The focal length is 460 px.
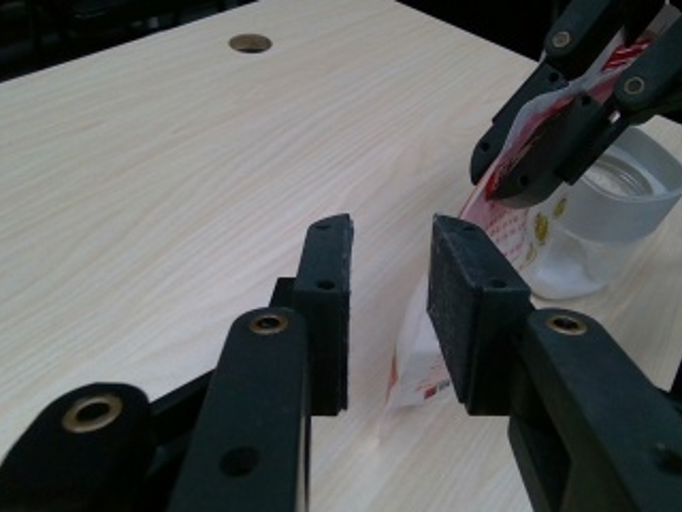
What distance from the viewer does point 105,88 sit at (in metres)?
0.454

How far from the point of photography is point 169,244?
0.335 m

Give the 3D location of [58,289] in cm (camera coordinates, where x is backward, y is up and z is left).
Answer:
(-30.4, -2.1, 18.1)

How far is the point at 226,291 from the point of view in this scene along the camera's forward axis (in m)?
0.313

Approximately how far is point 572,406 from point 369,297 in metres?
0.262

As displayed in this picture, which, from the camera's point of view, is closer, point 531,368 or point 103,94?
point 531,368

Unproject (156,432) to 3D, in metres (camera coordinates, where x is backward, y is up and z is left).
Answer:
(-0.067, -0.025, 0.026)

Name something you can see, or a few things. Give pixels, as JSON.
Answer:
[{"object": "clear round jar", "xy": [625, 201]}]

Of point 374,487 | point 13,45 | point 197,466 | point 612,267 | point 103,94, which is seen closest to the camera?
point 197,466

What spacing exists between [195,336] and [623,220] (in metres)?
0.265

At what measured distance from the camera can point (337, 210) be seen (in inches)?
14.64

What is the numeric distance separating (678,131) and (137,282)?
568mm

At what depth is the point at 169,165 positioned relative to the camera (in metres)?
0.390

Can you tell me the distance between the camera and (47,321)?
0.946 ft

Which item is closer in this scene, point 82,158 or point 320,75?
point 82,158

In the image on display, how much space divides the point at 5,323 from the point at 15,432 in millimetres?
73

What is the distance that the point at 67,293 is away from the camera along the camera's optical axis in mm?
303

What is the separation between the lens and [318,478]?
0.241m
